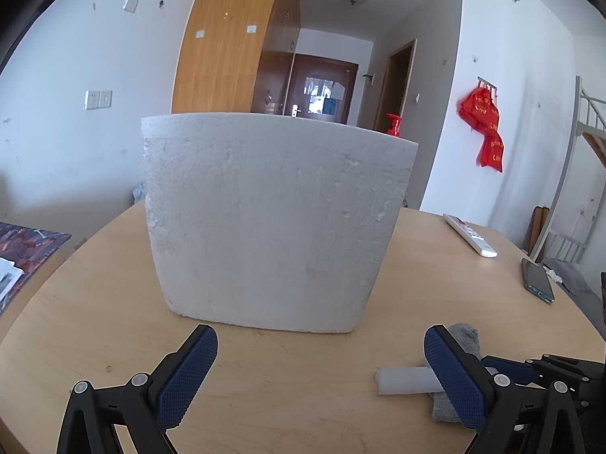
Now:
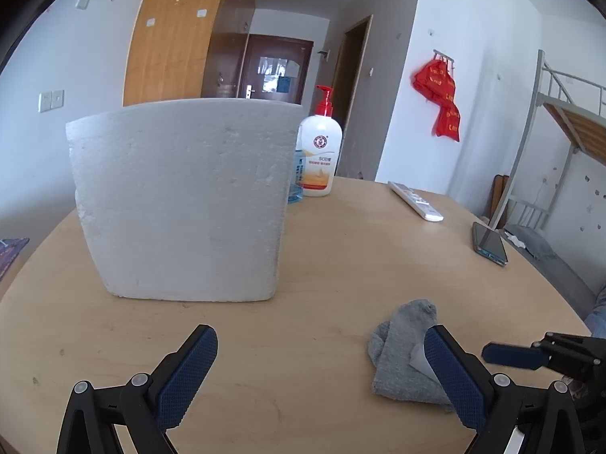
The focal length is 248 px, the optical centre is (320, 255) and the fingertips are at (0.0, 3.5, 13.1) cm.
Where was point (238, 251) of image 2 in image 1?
[334, 284]
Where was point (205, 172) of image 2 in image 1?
[316, 199]
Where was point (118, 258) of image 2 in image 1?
[191, 278]
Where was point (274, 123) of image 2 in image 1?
[393, 158]
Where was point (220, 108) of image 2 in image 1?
[341, 133]
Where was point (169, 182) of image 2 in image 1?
[271, 204]
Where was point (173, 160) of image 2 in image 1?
[280, 181]
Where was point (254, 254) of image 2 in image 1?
[349, 288]
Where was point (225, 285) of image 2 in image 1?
[312, 317]
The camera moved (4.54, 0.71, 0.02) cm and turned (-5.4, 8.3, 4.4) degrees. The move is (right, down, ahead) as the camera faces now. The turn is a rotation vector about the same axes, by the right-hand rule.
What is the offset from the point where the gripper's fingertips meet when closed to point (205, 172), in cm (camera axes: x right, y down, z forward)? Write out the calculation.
Same point in image 1: (316, 199)
Lens distortion: too large to triangulate
Depth ≈ 13.4 cm
Right of the camera ≈ -7.0 cm
Down from the camera ≈ -5.1 cm
From the fingertips = (right, down, depth) - fingertips = (-7.0, -5.1, 13.4) - (0.0, 3.5, 13.1) = (-7.0, -8.6, 0.3) cm
Between the fingers? no
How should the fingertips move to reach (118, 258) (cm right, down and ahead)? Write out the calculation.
Same point in image 1: (191, 278)
Lens distortion: too large to triangulate
Depth ≈ 14.9 cm
Right of the camera ≈ -16.1 cm
Down from the camera ≈ 0.3 cm
From the fingertips = (right, down, depth) - fingertips = (-16.1, 0.3, 14.9) - (0.0, 3.5, 13.1) = (-16.1, -3.2, 1.8) cm
Between the fingers? no
